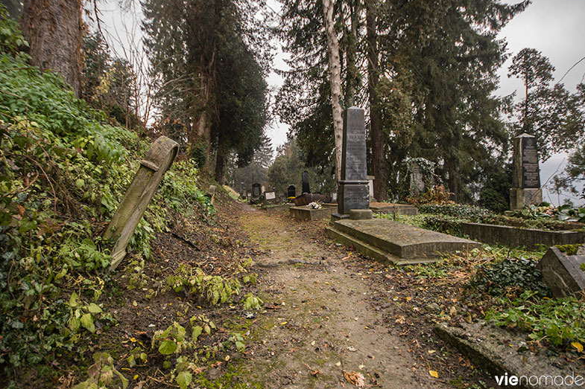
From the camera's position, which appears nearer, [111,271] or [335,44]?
[111,271]

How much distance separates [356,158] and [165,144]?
19.1ft

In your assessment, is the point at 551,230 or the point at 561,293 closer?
the point at 561,293

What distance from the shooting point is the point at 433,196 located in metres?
11.5

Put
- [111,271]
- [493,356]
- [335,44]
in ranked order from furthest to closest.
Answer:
[335,44] → [111,271] → [493,356]

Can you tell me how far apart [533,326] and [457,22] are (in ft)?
55.8

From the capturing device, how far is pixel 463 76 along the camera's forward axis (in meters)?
15.6

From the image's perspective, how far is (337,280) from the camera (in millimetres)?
3750

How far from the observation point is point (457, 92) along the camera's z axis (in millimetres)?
15058

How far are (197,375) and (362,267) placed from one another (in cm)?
317

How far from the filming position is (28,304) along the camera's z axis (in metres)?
1.52

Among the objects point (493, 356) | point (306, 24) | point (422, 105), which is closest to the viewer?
point (493, 356)

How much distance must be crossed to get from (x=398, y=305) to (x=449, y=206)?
8467 mm

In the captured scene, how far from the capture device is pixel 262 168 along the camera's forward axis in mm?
66391

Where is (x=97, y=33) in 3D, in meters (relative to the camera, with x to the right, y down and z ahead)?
(-3.16, -2.62, 4.29)

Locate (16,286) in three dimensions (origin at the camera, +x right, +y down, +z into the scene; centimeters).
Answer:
(-154, 52, 149)

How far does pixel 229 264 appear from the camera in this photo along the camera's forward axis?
3.73 meters

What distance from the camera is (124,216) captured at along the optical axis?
242 cm

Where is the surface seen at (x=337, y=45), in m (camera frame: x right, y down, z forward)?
(1.81, -5.93, 10.54)

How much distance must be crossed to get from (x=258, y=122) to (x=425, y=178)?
436 inches

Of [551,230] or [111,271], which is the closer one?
[111,271]

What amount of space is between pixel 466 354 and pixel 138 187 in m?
3.03

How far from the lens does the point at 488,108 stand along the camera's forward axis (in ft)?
51.7
